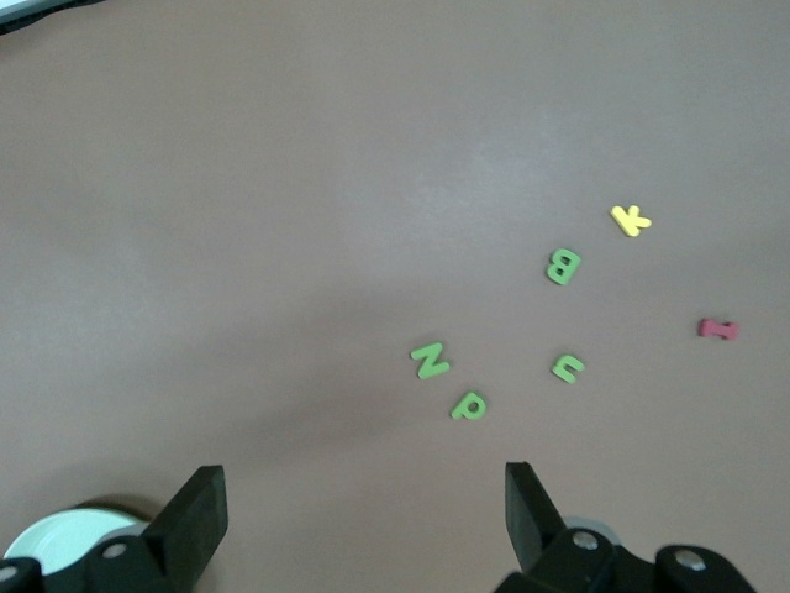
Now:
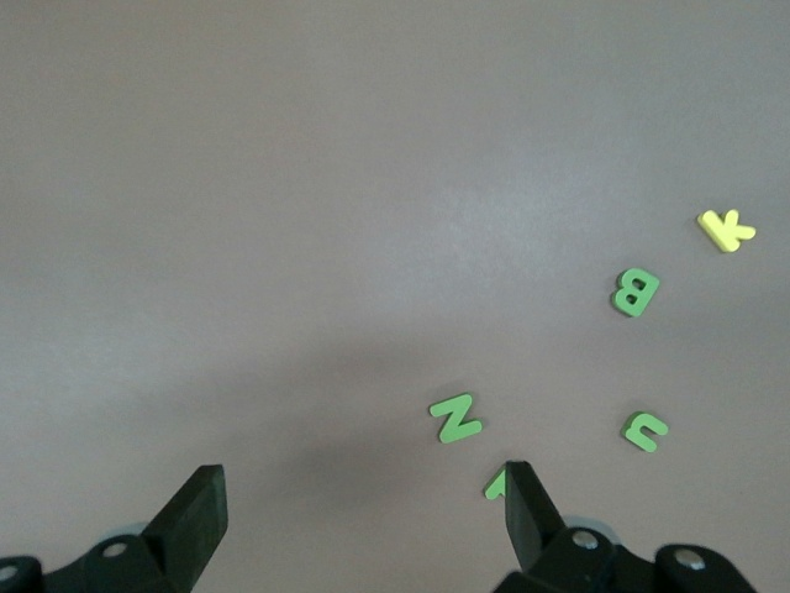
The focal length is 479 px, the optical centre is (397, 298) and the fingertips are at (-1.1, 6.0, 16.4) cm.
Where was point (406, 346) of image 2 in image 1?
[393, 306]
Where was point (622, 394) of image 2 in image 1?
[552, 341]
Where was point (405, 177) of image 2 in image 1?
[391, 177]
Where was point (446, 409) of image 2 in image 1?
[423, 353]
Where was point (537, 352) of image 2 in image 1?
[491, 311]
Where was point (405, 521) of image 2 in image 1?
[391, 437]
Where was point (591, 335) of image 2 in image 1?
[531, 298]
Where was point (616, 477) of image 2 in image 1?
[547, 401]
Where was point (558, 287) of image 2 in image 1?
[507, 262]
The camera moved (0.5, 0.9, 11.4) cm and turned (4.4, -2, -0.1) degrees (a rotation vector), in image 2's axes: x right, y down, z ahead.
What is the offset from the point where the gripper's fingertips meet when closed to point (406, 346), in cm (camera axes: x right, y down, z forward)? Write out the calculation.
In image 1: (393, 306)
Lens distortion: small
Corrected for the turn = (393, 306) rotated by (-4.4, 2, 0.1) degrees = (410, 343)
Parallax in x = 410 - 406 = 4 px, too small to triangulate
Estimated depth ≈ 35.2 cm
Right of the camera = (x - centre x) · depth / focal length = (406 - 397) · 35.2 / 479 = 0.7 cm
Down from the camera = (y - centre y) · depth / focal length = (346 - 298) · 35.2 / 479 = 3.5 cm
Offset = (right, down, depth) - fingertips = (0.7, 3.5, 35.2) - (-1.1, 6.0, 16.4) = (1.8, -2.5, 18.8) cm
Between the fingers? no
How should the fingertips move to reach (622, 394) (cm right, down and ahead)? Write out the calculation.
In image 1: (552, 341)
Lens distortion: small
Corrected for the turn = (552, 341) rotated by (-4.4, 2, 0.1) degrees = (572, 379)
Parallax in x = 572 - 622 = -50 px
Pixels from centre = 572 - 397 = 175 px
Depth = (focal length · move right - pixels from centre · move ahead) / parallax = (479 · 0.5 - 175 · 11.4) / (-50) = (239.5 - 1995) / (-50) = -1755.5 / (-50) = 35.1 cm
Right of the camera ≈ 16.7 cm
Down from the camera ≈ 7.1 cm
Offset = (right, down, depth) - fingertips = (16.7, 7.1, 35.1) - (-1.1, 6.0, 16.4) = (17.8, 1.1, 18.7) cm
Between the fingers? no
